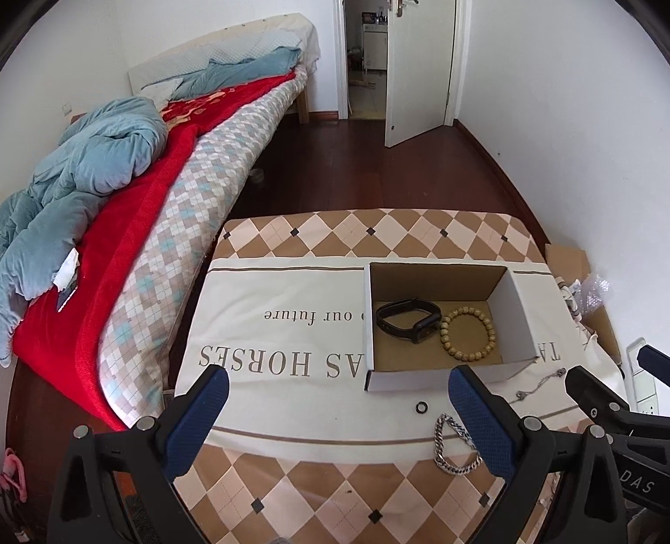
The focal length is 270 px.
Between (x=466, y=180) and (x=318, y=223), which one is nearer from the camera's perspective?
(x=318, y=223)

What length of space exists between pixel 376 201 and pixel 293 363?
1.041 meters

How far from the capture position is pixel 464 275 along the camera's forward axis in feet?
0.968

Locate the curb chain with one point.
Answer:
[456,446]

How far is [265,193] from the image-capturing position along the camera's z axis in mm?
1299

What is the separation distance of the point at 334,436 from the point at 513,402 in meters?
0.215

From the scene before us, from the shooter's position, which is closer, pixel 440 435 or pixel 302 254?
pixel 440 435

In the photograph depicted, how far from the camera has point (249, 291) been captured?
1.185ft

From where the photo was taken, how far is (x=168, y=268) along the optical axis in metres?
0.398

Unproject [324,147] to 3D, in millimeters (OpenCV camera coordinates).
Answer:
(-70, -797, 1589)

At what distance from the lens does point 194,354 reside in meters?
0.302

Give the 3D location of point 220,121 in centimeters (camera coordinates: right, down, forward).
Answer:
(-38.9, -51.8, 75.4)

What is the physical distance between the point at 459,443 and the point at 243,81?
5.929ft

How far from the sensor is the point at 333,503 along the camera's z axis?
19.2 centimetres

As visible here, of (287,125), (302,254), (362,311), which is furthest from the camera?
(287,125)

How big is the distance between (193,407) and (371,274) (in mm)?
248

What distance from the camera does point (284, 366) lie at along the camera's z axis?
0.292 m

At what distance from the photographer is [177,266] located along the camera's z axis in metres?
0.411
